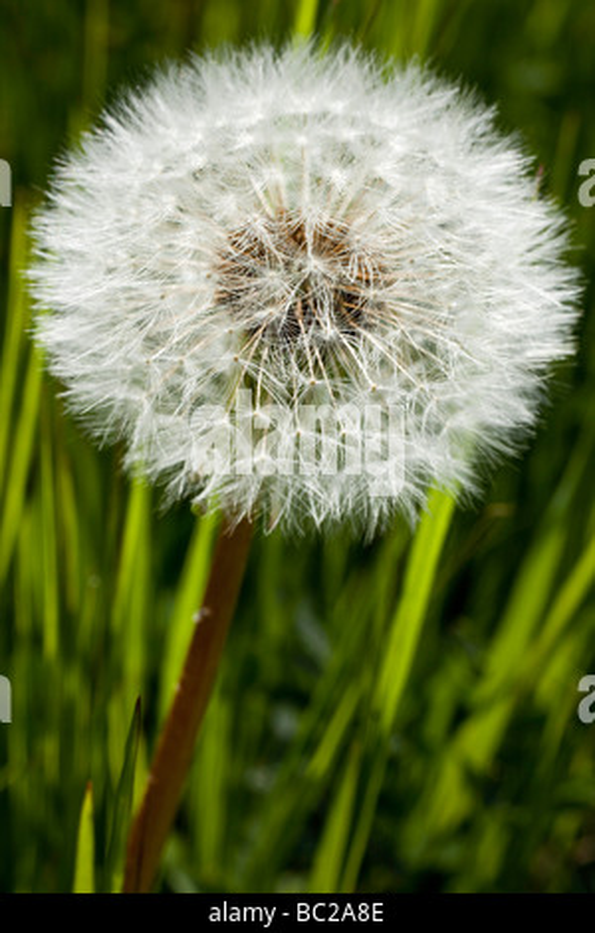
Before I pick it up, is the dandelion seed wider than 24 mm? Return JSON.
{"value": true}

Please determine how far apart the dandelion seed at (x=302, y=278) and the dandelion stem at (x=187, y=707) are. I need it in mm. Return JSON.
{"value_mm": 36}

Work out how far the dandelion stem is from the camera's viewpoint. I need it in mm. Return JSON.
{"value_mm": 125}

